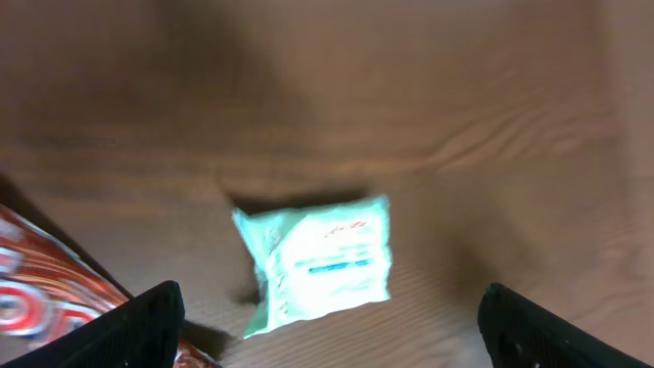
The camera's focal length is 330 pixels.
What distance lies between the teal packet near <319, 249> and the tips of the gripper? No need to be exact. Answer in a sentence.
The teal packet near <319, 249> is located 5 inches from the end effector's fingertips.
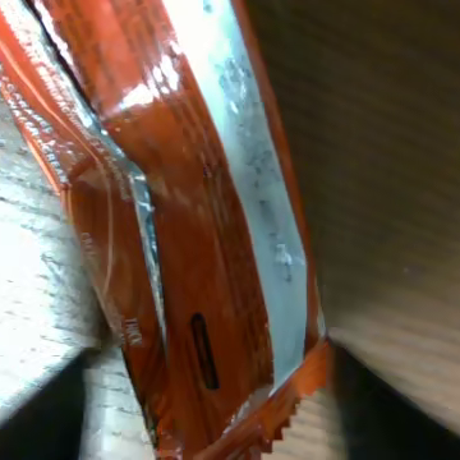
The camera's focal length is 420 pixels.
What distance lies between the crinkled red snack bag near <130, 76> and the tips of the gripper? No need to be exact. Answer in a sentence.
The crinkled red snack bag near <130, 76> is located 3 inches from the end effector's fingertips.
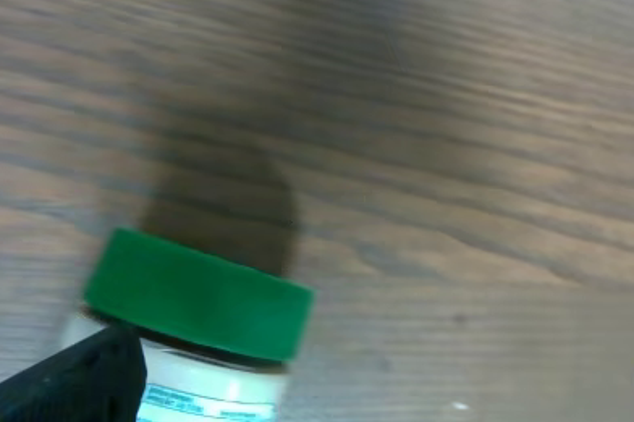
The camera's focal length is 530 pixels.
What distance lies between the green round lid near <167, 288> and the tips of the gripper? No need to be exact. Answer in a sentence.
The green round lid near <167, 288> is located 3 inches from the end effector's fingertips.
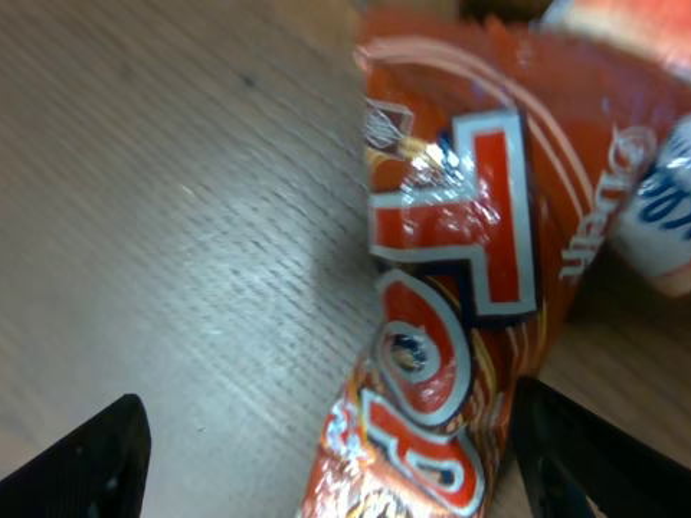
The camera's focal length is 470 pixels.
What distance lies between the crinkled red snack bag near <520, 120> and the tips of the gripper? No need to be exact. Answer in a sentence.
The crinkled red snack bag near <520, 120> is located 3 inches from the end effector's fingertips.
